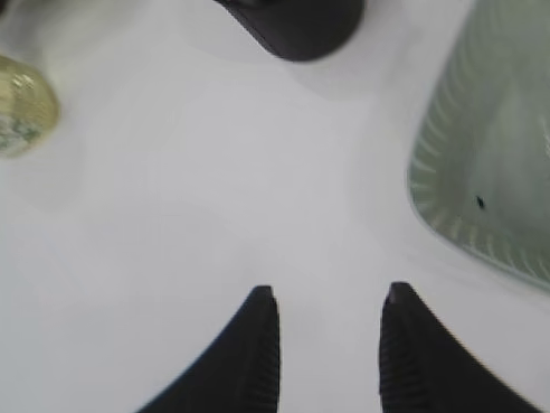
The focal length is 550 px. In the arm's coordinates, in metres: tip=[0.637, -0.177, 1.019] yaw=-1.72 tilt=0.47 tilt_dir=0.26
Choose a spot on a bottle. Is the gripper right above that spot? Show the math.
Bottle: pixel (13, 105)
Spot straight below the gripper: (389, 225)
Offset right in the image ≈ -0.236 m
Offset up in the image ≈ 0.076 m
Image right, in the arm's axes = (cos(yaw), sin(yaw)) = (cos(-1.72), sin(-1.72)) = (-0.149, -0.989)
Image up, in the arm's axes = (-sin(yaw), cos(yaw)) = (0.989, -0.149)
Move = offset right · image right + offset up · image up = -0.236 · (-0.149, -0.989) + 0.076 · (0.989, -0.149) = (0.110, 0.222) m
New position = tip + move = (0.637, -0.177) + (0.110, 0.222) = (0.747, 0.045) m
Distance to move = √(0.110² + 0.222²) = 0.248 m
Lined up (within 0.02 m)? 0.248 ≥ 0.02, so no
